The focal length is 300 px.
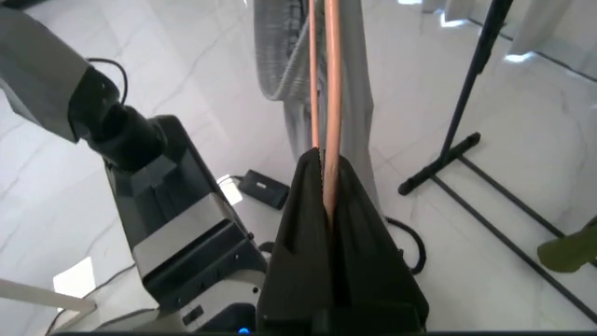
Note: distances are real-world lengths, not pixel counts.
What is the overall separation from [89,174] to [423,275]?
156.4 centimetres

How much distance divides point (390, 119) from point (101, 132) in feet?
3.82

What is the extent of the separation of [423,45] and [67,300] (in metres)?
1.87

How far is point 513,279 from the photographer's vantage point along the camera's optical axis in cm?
92.3

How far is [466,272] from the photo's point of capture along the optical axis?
3.159ft

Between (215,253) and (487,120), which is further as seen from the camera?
(487,120)

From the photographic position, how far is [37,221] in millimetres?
1404

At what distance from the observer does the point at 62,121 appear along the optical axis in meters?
0.38

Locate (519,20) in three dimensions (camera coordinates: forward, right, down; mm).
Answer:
(1328, 1005, -668)

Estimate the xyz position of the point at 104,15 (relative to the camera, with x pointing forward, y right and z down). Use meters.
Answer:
(2.308, -1.483, -1.192)

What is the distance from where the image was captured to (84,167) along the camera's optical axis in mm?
1513

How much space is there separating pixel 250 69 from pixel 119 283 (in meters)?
1.21

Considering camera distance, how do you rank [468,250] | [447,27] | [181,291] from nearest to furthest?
[181,291], [468,250], [447,27]

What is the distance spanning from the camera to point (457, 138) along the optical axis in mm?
1224

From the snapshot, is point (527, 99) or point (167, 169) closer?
point (167, 169)

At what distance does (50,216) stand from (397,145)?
5.318 ft

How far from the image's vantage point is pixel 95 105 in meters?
0.40

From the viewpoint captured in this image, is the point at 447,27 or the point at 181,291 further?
the point at 447,27

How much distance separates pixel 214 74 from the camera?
169.9 centimetres

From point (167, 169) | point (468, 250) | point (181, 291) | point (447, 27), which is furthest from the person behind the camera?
point (447, 27)

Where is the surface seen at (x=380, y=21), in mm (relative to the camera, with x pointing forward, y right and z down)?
(1690, 478, -831)

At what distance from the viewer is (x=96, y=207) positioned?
1360 mm

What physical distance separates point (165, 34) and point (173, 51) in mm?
246
